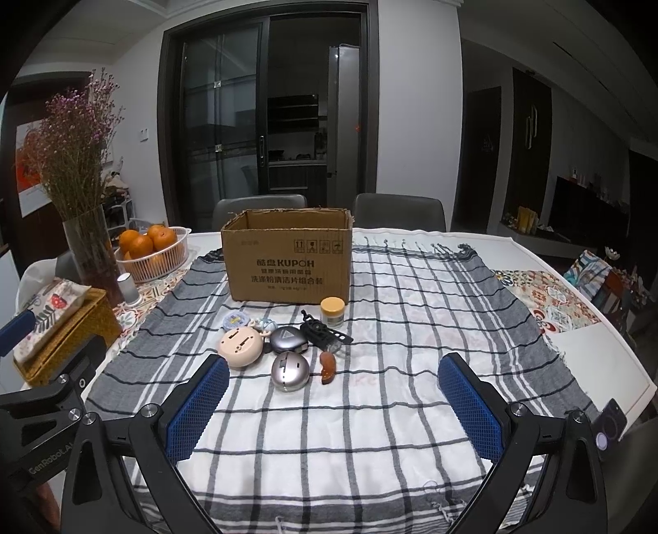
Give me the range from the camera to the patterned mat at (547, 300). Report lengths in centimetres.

Approx. 49.2 cm.

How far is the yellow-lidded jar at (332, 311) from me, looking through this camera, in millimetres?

Approx. 410 mm.

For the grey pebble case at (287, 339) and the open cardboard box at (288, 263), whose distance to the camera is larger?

The open cardboard box.

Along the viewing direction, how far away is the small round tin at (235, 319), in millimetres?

Approx. 415 mm.

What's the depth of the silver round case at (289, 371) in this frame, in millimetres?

Approx. 314 mm.

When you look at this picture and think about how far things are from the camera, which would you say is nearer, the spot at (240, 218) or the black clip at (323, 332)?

The black clip at (323, 332).

